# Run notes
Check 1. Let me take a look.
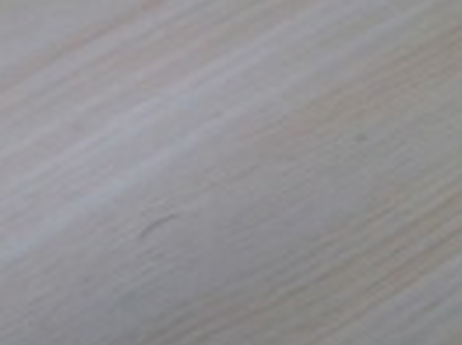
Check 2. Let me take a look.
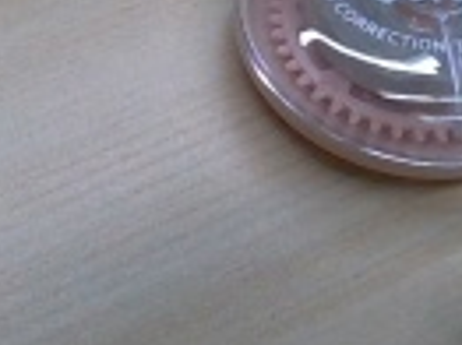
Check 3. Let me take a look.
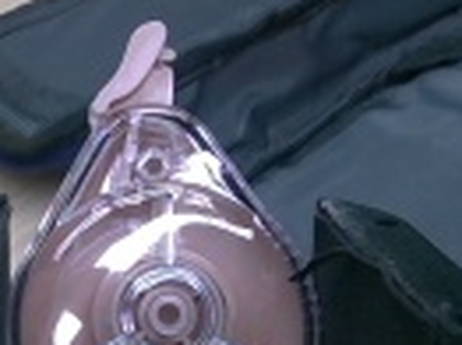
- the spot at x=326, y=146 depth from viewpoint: 0.261 metres.
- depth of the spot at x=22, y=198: 0.248 metres.
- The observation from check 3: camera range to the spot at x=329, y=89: 0.273 metres.
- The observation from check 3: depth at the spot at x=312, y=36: 0.266 metres.
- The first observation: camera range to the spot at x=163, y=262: 0.139 metres.
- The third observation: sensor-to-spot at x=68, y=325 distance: 0.085 metres.
